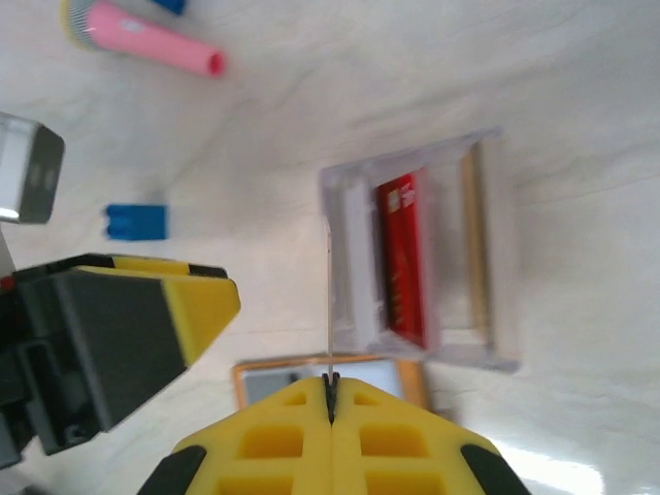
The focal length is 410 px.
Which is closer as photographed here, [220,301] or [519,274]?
[220,301]

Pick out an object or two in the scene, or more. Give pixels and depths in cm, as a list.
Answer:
- pink marker (145,42): 32.6 cm
- red card (402,259): 20.9 cm
- blue cube (135,221): 33.6 cm

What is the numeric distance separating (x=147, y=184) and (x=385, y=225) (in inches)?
9.95

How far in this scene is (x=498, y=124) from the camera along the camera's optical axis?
22.3 centimetres

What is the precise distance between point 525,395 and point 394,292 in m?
0.094

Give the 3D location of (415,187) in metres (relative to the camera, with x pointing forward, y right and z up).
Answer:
(0.193, 0.043, 0.029)

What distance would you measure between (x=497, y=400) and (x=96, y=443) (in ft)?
1.414

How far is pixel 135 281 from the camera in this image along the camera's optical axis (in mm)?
147

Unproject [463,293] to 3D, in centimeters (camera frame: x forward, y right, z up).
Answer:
(23.7, 8.1, -2.6)

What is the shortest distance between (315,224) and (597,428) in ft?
0.659

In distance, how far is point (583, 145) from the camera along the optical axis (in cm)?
20.4

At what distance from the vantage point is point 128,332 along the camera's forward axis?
14.6cm

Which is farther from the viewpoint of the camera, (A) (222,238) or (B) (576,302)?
(A) (222,238)

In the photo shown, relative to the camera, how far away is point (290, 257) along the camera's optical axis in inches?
11.76

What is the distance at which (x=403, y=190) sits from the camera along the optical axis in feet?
0.666

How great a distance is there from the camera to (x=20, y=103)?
1.612ft

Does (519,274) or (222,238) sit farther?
(222,238)

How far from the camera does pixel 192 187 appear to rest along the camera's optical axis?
34.7 centimetres
